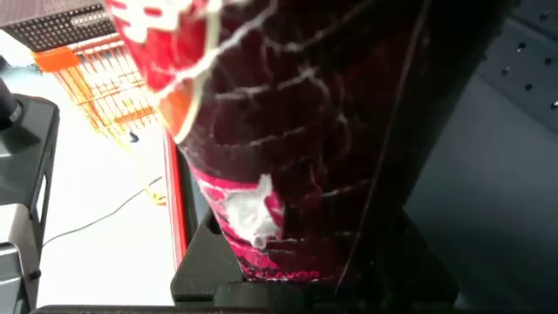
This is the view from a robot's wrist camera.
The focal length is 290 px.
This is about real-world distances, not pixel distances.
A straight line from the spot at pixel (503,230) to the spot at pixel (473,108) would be 0.134 m long.
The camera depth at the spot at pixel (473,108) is 0.284 m.
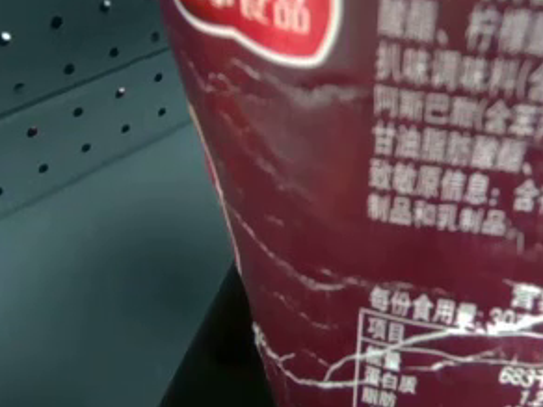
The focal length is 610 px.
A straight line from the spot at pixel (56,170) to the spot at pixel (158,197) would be 0.054 m long.
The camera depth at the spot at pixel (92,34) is 0.312 m.
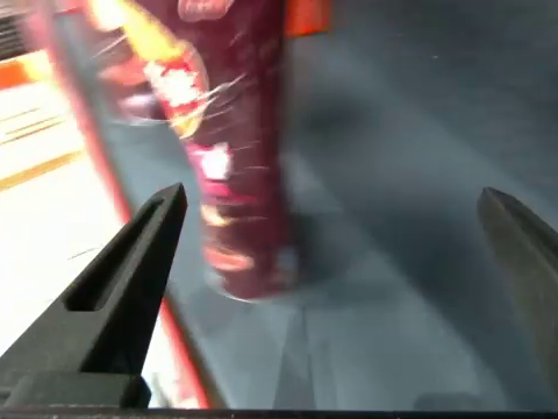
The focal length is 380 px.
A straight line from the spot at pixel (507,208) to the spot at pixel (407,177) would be 0.244 m long.
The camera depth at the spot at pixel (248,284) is 0.253 m.
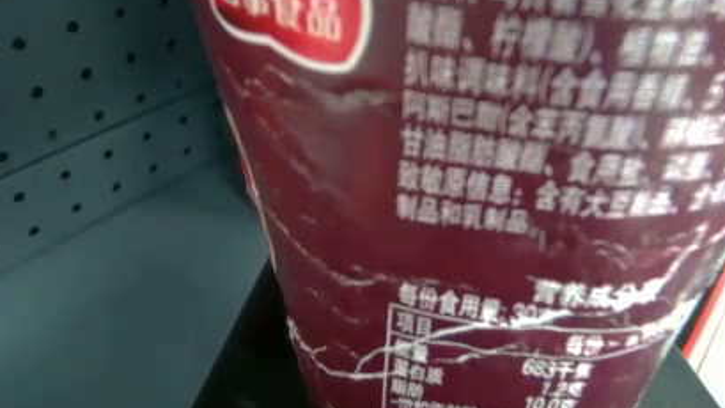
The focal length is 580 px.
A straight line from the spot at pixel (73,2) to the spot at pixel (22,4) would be 0.022 m long.
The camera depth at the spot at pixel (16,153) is 0.285 m.
